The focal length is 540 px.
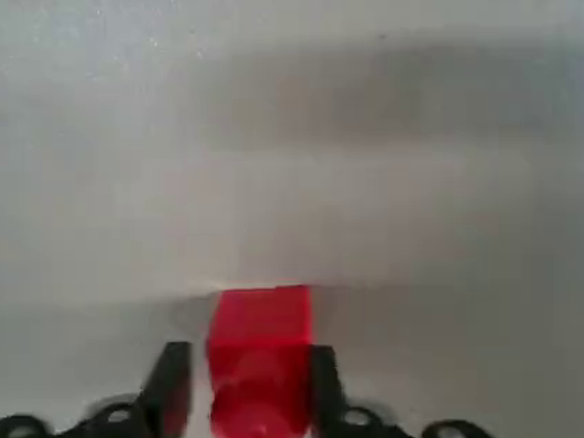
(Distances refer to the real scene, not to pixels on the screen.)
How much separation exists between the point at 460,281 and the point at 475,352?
1.09 inches

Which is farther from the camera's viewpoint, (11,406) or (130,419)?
(11,406)

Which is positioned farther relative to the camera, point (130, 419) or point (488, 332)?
point (488, 332)

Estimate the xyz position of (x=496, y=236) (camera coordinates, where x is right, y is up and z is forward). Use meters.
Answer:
(0.068, -0.006, 0.182)

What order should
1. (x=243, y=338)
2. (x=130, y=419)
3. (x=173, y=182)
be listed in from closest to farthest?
(x=130, y=419)
(x=243, y=338)
(x=173, y=182)

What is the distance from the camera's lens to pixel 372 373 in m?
0.20

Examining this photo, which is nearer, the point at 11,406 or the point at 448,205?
the point at 448,205

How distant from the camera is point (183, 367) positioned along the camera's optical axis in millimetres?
137

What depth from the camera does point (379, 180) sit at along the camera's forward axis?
17.7 cm

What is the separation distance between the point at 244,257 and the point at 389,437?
88mm

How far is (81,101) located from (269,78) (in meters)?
0.06

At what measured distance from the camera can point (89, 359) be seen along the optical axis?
0.20 metres

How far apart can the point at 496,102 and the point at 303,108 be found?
2.40 inches

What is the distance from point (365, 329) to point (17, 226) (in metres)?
0.13

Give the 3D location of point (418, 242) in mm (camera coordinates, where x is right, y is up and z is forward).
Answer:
(42, -8, 183)

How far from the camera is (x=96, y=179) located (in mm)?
178

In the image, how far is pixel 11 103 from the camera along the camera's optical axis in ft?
0.56

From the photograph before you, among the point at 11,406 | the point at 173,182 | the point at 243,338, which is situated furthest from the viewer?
the point at 11,406

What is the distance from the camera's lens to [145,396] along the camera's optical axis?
11.9 cm

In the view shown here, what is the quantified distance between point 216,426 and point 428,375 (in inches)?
3.45

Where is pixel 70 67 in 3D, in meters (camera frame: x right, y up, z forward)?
(-0.071, 0.048, 0.169)

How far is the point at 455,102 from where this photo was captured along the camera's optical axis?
0.17 m

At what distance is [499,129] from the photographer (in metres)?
0.17
